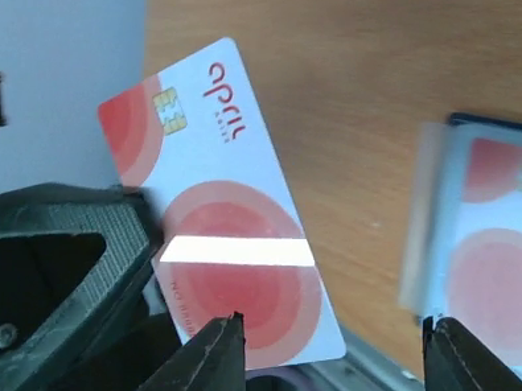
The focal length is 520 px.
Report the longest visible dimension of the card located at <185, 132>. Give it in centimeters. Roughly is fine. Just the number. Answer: 8
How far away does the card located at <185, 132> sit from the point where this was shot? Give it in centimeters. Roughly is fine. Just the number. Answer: 14
